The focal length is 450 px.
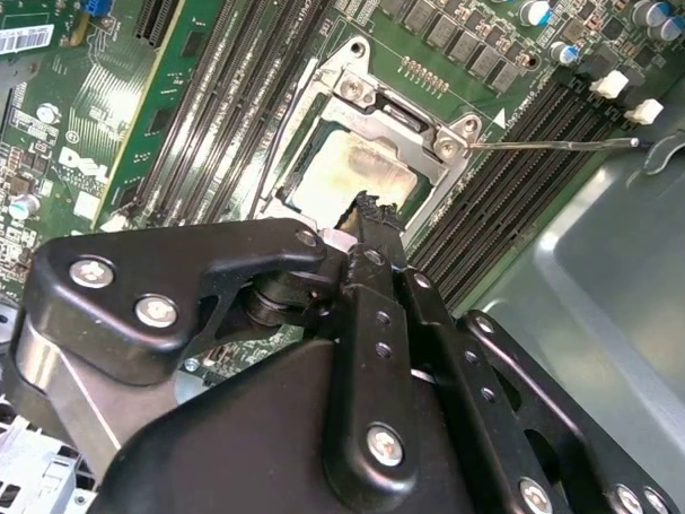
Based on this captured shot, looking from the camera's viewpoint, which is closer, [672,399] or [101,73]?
[672,399]

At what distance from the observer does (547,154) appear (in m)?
0.193

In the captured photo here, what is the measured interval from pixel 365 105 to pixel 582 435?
13.5 cm

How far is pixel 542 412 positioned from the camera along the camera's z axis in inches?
3.93

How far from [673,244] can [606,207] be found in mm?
39

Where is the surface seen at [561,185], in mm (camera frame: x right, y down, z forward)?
(98, -32, 201)

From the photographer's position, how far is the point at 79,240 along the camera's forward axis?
7.4cm

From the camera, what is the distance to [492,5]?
6.40 inches

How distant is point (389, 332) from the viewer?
0.293 ft

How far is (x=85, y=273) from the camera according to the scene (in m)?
0.068

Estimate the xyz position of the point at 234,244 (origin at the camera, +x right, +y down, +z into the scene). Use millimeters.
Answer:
(-23, -3, 96)

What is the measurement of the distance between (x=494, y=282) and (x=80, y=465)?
0.241 m

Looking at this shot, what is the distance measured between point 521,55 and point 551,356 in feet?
0.392

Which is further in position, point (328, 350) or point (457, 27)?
point (457, 27)

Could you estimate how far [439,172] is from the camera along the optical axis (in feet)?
0.628

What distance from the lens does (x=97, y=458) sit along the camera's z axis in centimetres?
6.2

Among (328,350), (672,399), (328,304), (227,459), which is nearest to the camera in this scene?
(227,459)

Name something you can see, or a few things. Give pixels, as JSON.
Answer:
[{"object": "thin wire locking lever", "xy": [555, 146]}]
